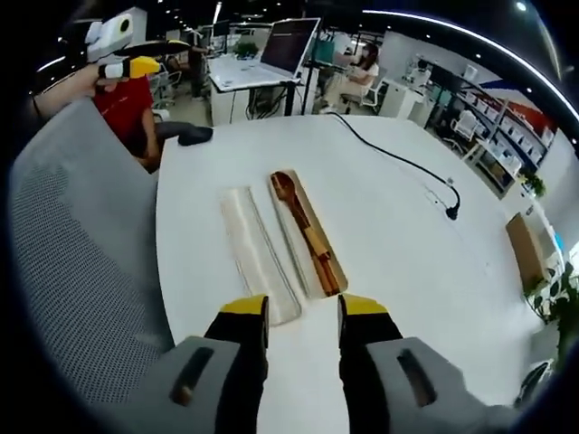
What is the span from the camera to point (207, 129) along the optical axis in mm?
439

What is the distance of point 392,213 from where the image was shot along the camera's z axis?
1.150 feet

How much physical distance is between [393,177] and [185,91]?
475.7cm

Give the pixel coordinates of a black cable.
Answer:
(415, 165)

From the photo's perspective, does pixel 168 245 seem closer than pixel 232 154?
Yes

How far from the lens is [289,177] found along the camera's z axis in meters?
0.345

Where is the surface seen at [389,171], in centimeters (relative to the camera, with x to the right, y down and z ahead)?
(23.4, -10.4, 45.4)

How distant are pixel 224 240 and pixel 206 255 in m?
0.037

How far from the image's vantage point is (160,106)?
8.881ft

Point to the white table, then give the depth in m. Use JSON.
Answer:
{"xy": [407, 244], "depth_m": 0.305}

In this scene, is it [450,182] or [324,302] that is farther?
[450,182]

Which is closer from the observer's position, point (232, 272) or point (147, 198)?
point (232, 272)

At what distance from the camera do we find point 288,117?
0.589 m

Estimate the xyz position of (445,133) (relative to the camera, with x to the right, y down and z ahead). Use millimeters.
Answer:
(3848, -2057, 3647)

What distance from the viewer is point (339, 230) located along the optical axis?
0.307 m

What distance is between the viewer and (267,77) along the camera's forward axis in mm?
543

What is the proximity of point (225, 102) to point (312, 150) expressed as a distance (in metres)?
1.932

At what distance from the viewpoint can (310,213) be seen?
29.6 centimetres

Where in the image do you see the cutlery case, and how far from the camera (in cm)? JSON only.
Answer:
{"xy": [310, 237], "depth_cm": 27.0}

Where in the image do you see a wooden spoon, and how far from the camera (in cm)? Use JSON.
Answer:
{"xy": [288, 193], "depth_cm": 32.5}

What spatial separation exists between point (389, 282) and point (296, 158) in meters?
0.320
